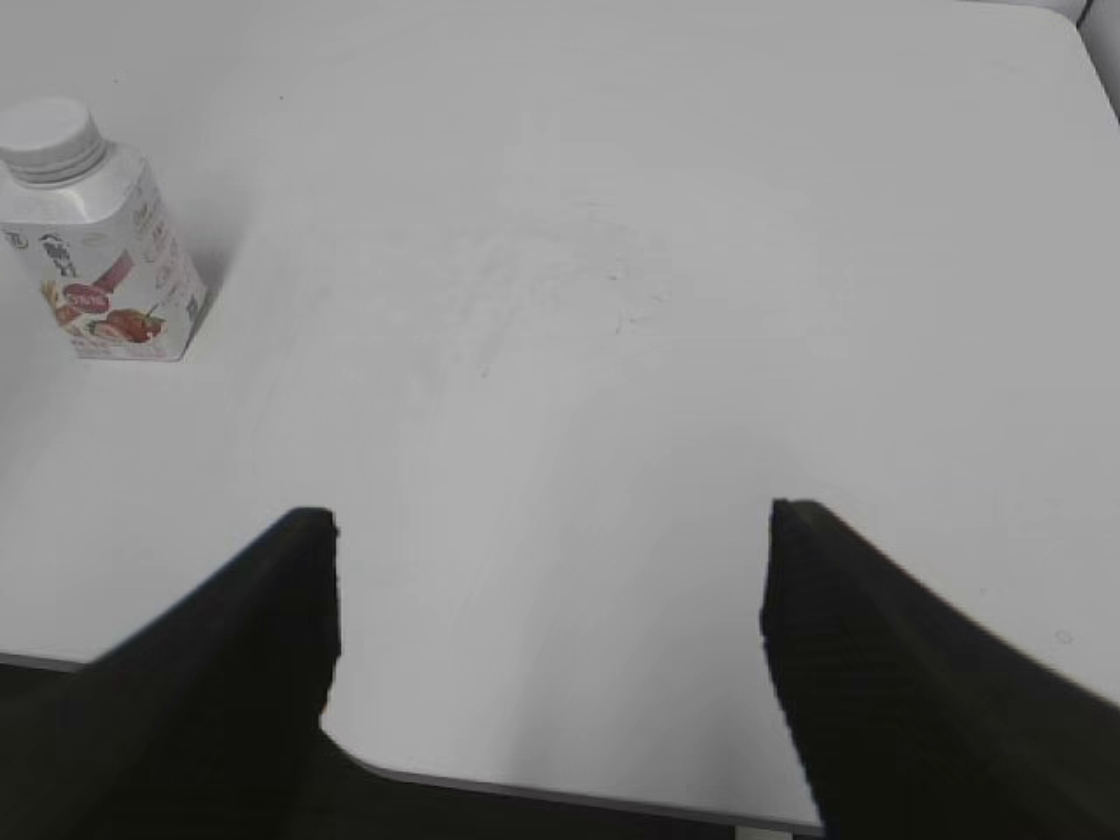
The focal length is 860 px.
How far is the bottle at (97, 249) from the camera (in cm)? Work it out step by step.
Actual span ≈ 12.8 cm
Opposite edges: (29, 101), (148, 359)
Span in pixels = √((148 - 29)² + (359 - 101)²) = 284 px
Distance from the camera = focal length · actual span / span in pixels = 860 · 12.8 / 284 = 38.8 cm
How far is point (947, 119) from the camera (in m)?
0.569
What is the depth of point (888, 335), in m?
0.456
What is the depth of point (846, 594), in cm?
9.3
